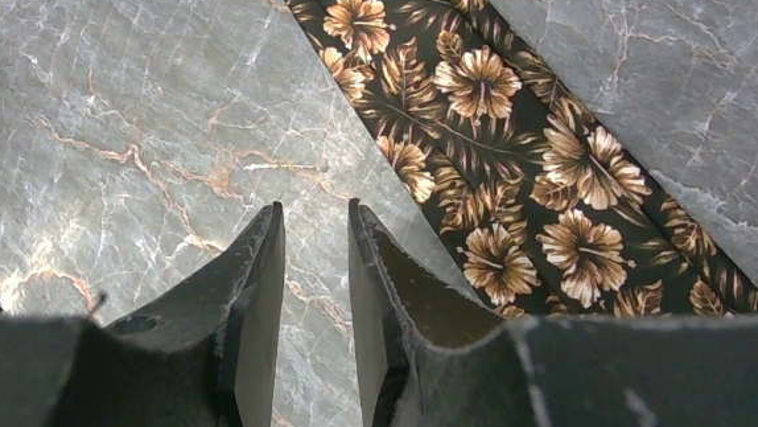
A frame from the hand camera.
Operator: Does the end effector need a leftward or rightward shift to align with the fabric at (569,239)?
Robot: Right.
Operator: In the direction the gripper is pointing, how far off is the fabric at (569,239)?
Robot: 0.6 cm.
